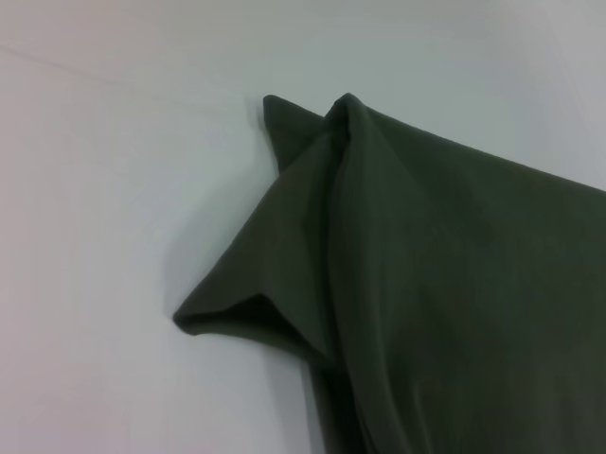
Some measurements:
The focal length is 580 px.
Operator: Depth comparison between the spot at pixel (266, 413) and the tabletop located at (114, 189): which is farther?
Options: the tabletop located at (114, 189) | the spot at pixel (266, 413)
Robot: the tabletop located at (114, 189)
Operator: In terms of distance from the camera, by what margin does the spot at pixel (584, 386) exceed the spot at pixel (280, 316)?
Options: 53mm | 94mm
Robot: 53mm
Operator: camera to the spot at pixel (337, 384) distance pls
Options: 129mm | 216mm | 77mm
Robot: 216mm
Operator: How long would a straight line from the spot at pixel (602, 357) to the tabletop located at (114, 189) be?
Options: 124mm | 245mm | 956mm | 484mm
Robot: 245mm
Operator: Which lies at a shorter distance from the camera: the spot at pixel (602, 357) or the spot at pixel (184, 228)?
Options: the spot at pixel (184, 228) | the spot at pixel (602, 357)
Robot: the spot at pixel (184, 228)
Operator: So how far is the spot at pixel (266, 413) from the spot at pixel (184, 228)?
Options: 153mm | 80mm | 42mm
Robot: 80mm
Operator: Work out how far the spot at pixel (213, 218) is from the camera's viewpoint.
Options: 242mm | 389mm
Robot: 242mm
